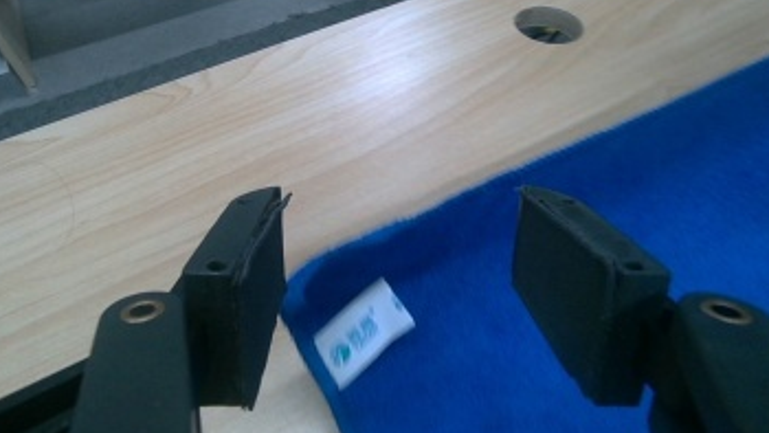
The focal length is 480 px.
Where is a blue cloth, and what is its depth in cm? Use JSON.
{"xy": [697, 176], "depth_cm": 24.6}
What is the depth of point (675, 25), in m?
0.35
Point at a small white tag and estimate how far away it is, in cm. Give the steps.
Location: (374, 322)
Opposite edges: (326, 363), (399, 299)
Size in the image = sqrt((399 - 326)**2 + (363 - 299)**2) = 97 px
Physical size ~ 3.7 cm
Distance = focal length * physical size / size in the image = 480 * 3.7 / 97 = 18.3 cm
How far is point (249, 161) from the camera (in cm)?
27.0
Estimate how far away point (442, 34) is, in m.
0.34
